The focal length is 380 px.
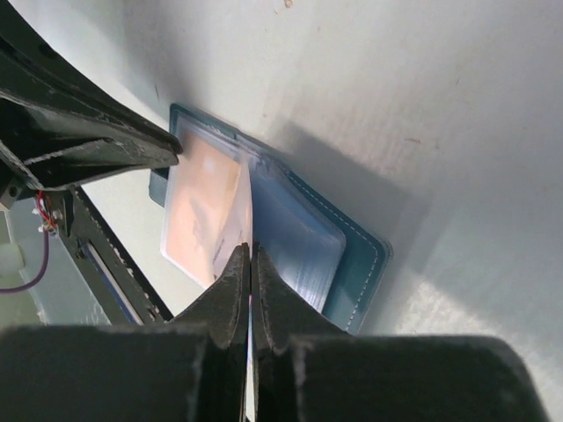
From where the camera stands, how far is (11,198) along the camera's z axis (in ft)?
0.638

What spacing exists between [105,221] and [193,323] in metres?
0.328

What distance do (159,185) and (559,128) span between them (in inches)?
7.92

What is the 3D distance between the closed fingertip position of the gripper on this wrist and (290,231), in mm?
20

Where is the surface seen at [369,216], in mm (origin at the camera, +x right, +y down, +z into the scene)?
(34, 2, 150)

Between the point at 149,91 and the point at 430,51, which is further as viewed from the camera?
the point at 149,91

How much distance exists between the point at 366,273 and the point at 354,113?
0.061 metres

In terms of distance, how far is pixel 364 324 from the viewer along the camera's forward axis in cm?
16.6

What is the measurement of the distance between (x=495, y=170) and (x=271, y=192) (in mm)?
81

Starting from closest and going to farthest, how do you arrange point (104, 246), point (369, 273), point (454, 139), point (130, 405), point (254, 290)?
point (130, 405)
point (254, 290)
point (454, 139)
point (369, 273)
point (104, 246)

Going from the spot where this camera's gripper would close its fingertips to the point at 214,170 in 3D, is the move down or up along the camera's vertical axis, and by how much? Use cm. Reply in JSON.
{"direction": "up", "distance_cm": 3.8}

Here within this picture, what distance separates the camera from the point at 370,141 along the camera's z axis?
0.462 ft

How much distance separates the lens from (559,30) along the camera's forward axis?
9.8 centimetres

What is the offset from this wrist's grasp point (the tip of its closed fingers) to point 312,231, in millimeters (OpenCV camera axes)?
(24, -9, 4)

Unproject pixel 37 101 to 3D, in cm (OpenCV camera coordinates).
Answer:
(-11.1, -5.0, 16.4)

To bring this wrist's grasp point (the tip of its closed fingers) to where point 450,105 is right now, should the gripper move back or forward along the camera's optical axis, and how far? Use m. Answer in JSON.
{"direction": "back", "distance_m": 0.030}

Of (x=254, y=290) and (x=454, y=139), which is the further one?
(x=454, y=139)

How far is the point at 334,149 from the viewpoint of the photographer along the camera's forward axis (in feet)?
0.501

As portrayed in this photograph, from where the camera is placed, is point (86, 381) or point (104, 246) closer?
point (86, 381)

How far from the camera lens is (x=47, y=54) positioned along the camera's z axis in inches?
6.94

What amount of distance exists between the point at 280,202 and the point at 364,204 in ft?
0.112

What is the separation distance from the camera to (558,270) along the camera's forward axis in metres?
0.112

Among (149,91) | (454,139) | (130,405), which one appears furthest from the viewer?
(149,91)

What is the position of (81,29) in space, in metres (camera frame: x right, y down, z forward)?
(-0.157, -0.142, 0.284)

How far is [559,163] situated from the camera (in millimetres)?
105

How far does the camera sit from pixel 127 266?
35.0 cm

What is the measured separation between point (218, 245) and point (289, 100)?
87mm
